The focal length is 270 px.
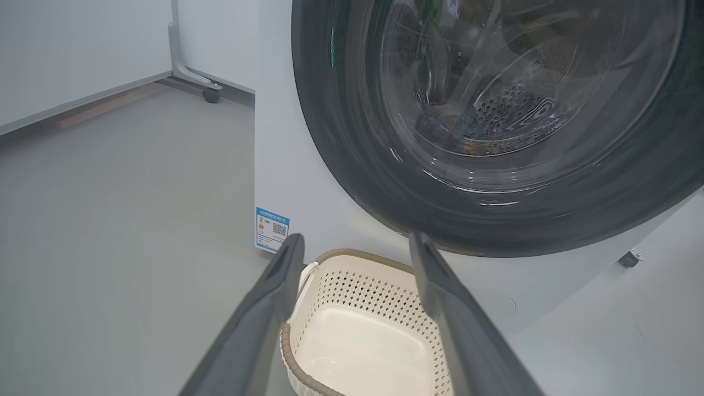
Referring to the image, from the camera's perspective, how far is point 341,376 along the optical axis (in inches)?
15.80

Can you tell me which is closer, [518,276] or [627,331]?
[518,276]

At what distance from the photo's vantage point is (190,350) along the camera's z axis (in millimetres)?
379

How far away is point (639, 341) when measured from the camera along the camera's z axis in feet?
1.871

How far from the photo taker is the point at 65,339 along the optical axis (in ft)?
1.130

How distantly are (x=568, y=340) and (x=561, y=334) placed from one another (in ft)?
0.050

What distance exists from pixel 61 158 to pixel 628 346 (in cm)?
131.2

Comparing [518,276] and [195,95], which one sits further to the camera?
[195,95]

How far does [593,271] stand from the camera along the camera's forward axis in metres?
0.373

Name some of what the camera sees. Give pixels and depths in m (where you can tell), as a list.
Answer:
- clothes (461, 127)
- steel drum (512, 104)
- washing machine door (341, 137)
- small blue sticker (271, 229): 0.463 m

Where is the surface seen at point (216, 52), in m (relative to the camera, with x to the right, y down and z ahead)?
(-0.392, -0.399, 0.762)

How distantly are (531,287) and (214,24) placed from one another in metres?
0.943

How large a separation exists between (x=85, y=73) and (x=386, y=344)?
912mm

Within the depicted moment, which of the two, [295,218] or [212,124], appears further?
[212,124]

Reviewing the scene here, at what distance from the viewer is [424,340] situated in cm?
46.1

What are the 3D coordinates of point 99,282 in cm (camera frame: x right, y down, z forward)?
(-40.0, 14.5, 40.8)

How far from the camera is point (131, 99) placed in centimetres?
77.5

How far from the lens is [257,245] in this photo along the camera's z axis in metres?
0.496
